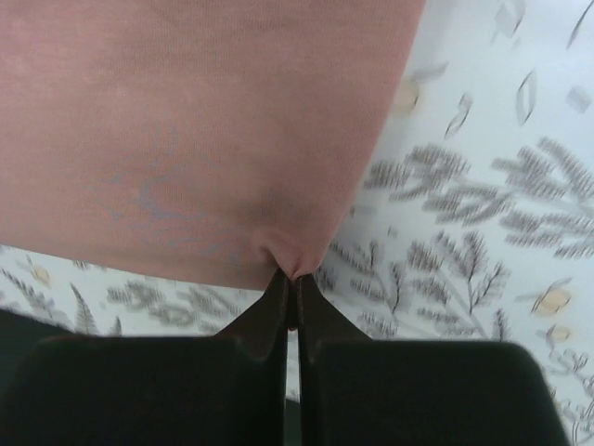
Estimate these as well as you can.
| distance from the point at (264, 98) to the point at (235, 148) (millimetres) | 21 |
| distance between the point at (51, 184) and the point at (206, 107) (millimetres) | 77 |
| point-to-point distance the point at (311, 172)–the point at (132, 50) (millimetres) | 71 |
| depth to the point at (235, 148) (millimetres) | 131 |
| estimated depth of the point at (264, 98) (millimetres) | 120 |
